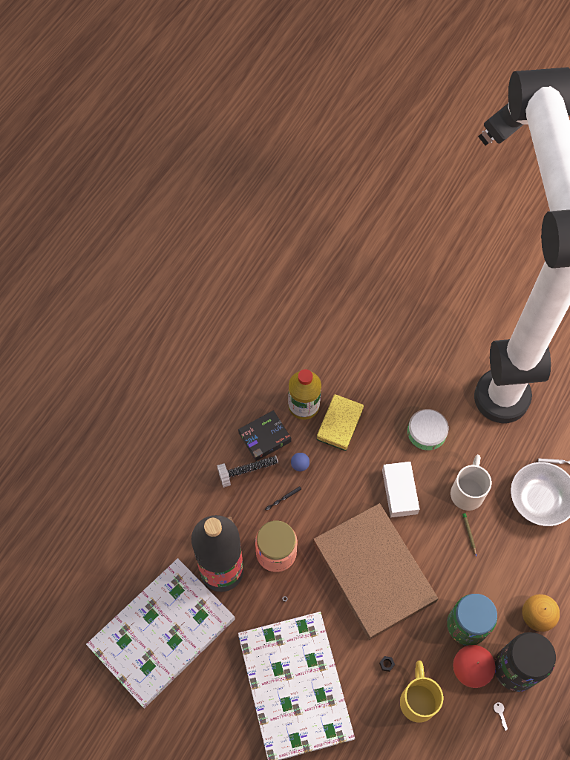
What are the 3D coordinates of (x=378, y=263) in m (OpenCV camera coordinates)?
(0.219, -0.273, 2.369)

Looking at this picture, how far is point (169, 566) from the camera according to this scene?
6.683ft

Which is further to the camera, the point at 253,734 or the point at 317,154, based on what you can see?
the point at 317,154

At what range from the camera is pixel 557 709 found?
6.398 feet

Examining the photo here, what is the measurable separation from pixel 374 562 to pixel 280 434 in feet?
1.103

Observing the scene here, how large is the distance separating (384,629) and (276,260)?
885 millimetres

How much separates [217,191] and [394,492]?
866mm

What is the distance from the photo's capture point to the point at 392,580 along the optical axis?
79.53 inches

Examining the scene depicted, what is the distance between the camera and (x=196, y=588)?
2.018 meters

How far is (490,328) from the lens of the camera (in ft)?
7.538

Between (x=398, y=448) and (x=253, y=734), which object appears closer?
(x=253, y=734)

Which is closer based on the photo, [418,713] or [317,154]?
[418,713]

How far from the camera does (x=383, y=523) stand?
2.069 metres

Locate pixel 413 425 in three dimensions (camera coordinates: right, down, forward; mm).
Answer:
(274, 97, 2159)

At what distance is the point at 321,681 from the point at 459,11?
1.776m

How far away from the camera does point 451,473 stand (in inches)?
84.66

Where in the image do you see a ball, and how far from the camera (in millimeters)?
(300, 462), 2119 millimeters

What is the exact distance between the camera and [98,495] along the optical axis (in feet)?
6.979
